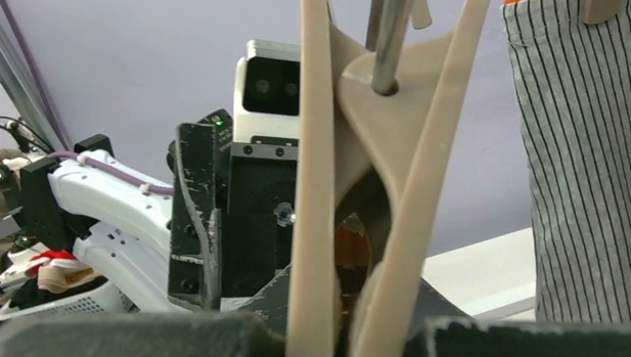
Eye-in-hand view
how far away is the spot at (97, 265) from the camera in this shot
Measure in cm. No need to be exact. 54 cm
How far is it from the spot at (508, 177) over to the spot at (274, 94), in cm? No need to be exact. 64 cm
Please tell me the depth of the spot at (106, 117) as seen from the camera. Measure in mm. 783 mm
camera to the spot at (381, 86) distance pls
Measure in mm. 85 mm
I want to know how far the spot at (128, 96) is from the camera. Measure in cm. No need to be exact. 77 cm
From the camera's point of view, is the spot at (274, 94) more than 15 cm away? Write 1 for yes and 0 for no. 1
